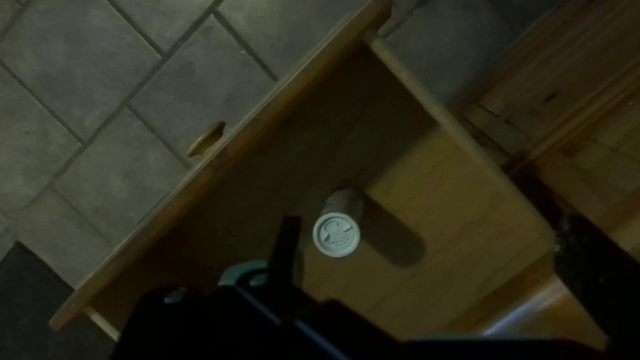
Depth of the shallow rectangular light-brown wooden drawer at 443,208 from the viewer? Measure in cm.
It's roughly 47.7cm from the lens.
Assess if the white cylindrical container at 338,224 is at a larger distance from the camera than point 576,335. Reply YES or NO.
YES.
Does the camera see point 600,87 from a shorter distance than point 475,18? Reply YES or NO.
YES.
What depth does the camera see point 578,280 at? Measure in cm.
Point 578,280 sits about 14.2cm away.
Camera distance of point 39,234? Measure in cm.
Estimated at 131.5cm.
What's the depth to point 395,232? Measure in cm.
49.4cm from the camera.
